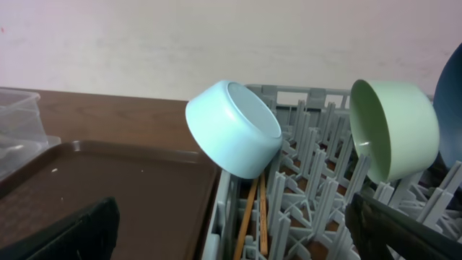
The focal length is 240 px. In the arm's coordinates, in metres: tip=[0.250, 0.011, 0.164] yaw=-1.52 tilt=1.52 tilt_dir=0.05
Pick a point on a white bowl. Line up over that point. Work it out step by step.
White bowl: pixel (234, 130)
Going straight down, the gripper lands: below the picture
Offset right in the picture ~ 0.004 m
Offset up in the picture ~ 0.122 m
Picture right, in the arm's axes = (cos(yaw), sin(yaw)) = (cos(-1.52), sin(-1.52)) = (0.051, -0.999)
Picture up, in the arm's axes = (-sin(yaw), cos(yaw)) = (0.999, 0.051)
Move = offset right * picture right + offset up * picture up = 0.004 * (0.051, -0.999) + 0.122 * (0.999, 0.051) = (0.122, 0.002) m
New position = tip + move = (0.250, 0.011) + (0.122, 0.002) = (0.372, 0.013) m
Distance to move = sqrt(0.122**2 + 0.002**2) = 0.122 m
Lined up to begin with (within 0.02 m)? 0.122 >= 0.02, so no
